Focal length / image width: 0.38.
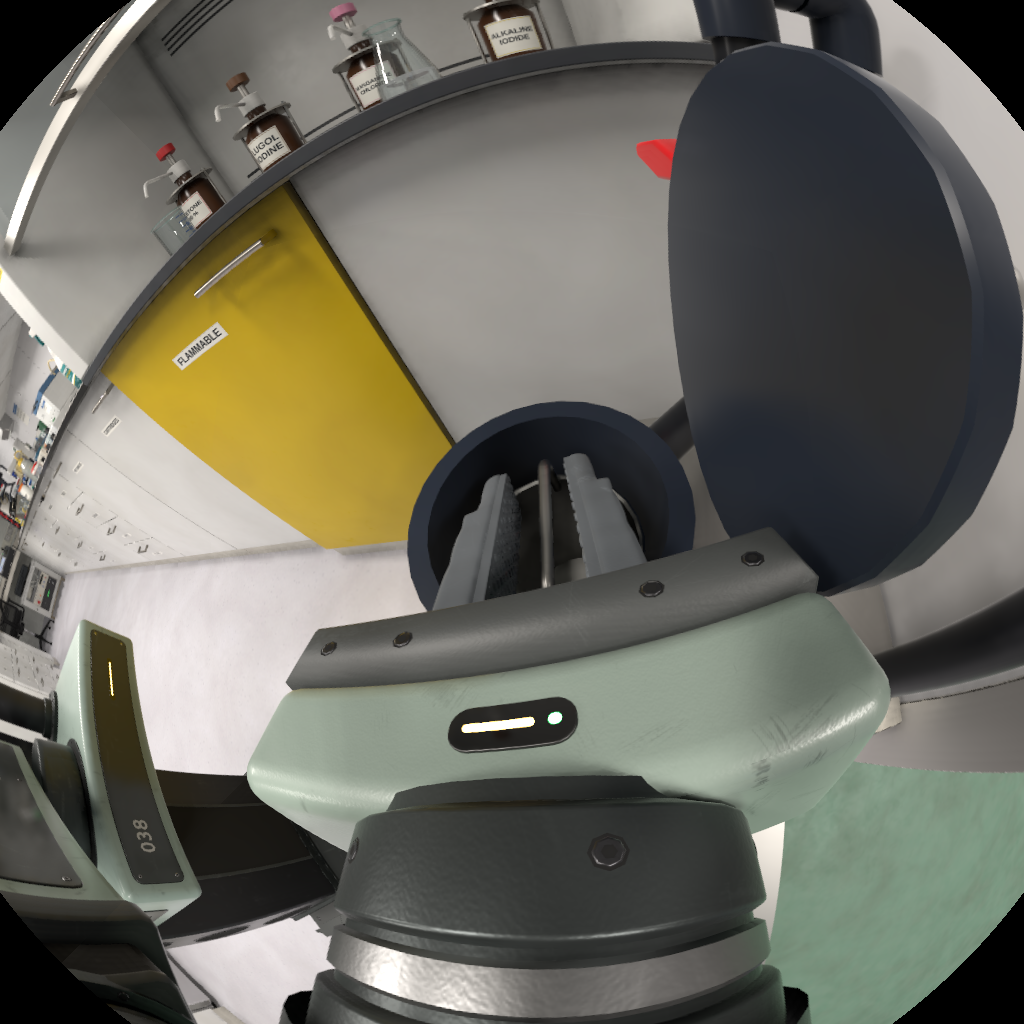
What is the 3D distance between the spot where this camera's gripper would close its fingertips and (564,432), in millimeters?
37

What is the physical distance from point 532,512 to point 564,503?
0.069 feet

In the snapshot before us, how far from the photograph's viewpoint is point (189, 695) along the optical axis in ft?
3.501

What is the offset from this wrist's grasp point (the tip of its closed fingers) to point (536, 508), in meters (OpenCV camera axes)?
(0.001, 0.010, 0.056)

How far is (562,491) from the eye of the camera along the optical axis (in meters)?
0.230

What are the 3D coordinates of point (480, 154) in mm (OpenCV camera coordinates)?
(-31, -350, 260)

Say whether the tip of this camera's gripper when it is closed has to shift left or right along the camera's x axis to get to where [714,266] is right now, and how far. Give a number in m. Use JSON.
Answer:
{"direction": "right", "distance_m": 0.044}

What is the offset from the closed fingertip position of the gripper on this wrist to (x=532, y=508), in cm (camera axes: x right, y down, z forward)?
(-0.2, 1.0, 5.5)

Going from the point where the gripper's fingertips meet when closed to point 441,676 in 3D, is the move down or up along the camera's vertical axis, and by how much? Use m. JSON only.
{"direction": "down", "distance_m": 0.041}

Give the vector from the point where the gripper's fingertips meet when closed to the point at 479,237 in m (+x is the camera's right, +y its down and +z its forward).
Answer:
(-0.050, -0.289, 0.162)

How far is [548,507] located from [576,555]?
0.138m

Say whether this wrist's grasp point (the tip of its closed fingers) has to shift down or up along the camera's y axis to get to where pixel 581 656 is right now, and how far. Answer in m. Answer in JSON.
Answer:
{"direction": "down", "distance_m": 0.036}

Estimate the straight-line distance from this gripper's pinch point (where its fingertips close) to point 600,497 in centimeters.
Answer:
6.0

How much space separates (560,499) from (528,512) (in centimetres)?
2.2

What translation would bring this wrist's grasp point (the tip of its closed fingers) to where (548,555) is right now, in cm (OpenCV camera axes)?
(0.1, 3.1, -2.1)

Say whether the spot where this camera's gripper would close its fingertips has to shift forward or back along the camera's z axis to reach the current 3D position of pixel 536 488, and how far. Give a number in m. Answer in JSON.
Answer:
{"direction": "forward", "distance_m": 0.041}

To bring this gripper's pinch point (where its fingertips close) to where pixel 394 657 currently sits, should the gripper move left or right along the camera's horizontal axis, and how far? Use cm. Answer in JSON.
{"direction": "left", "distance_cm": 3.8}

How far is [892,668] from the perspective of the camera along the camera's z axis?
0.143 meters

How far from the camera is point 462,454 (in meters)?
0.196

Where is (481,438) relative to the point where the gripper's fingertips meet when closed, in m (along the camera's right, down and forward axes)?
(-0.030, -0.027, 0.013)
